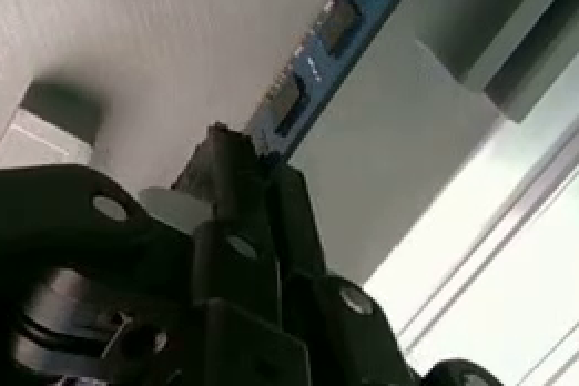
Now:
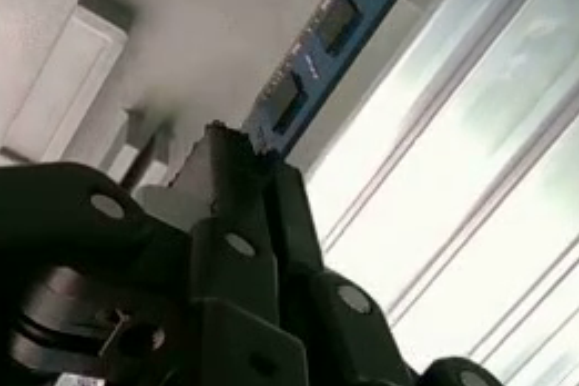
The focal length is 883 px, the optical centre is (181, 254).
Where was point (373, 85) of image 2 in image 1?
[432, 200]
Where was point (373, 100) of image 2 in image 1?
[431, 219]
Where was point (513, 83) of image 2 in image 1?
out of view
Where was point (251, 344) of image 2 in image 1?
on the gripper
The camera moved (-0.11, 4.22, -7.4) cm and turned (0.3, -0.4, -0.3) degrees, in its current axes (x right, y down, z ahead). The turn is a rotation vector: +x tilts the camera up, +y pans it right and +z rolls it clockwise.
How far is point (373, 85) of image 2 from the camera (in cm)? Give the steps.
In image 1: (432, 200)
Lens distortion: small
With the camera's turn undone = (432, 200) rotated by (-0.3, 0.4, 0.3) degrees = (439, 206)
Shift in y = 206 - 85 = 121 px
Pixels from centre = 206 - 254 = -48 px
Depth = (focal length * move down - pixels from centre * move ahead) / shift = (883 * 4.22 - (-48) * (-7.4)) / 121 = (3726.26 - 355.2) / 121 = 3371.06 / 121 = 27.9 cm
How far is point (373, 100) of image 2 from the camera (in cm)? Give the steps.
In image 1: (431, 219)
Lens distortion: small
With the camera's turn undone = (431, 219) rotated by (-0.3, 0.4, 0.3) degrees = (438, 225)
Shift in y = 225 - 100 = 125 px
Pixels from centre = 225 - 254 = -29 px
Depth = (focal length * move down - pixels from centre * move ahead) / shift = (883 * 4.22 - (-29) * (-7.4)) / 125 = (3726.26 - 214.6) / 125 = 3511.66 / 125 = 28.1 cm
